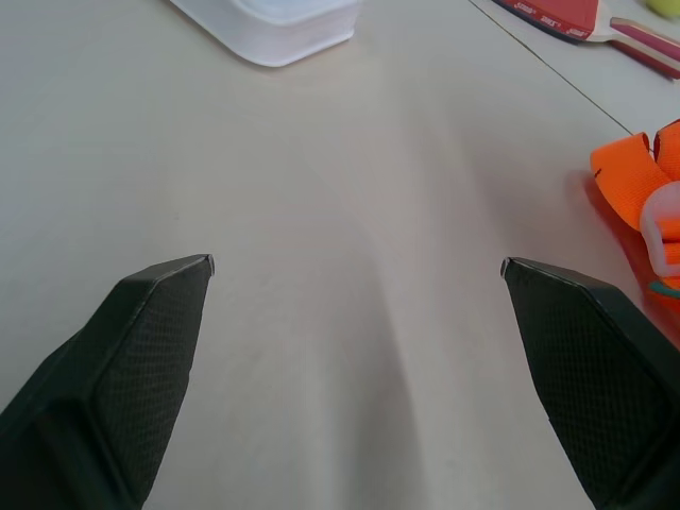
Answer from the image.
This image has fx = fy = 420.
The distance between the lens and the point at (560, 200) is 0.215 meters.
Relative to the camera, the point at (289, 327) sits at a depth of 0.128 meters.
From the camera, the point at (406, 56) is more distant than the point at (632, 270) by 0.046 meters.
The camera's distance to the point at (560, 22) is greater than its distance to the point at (576, 384) by 0.273 meters.
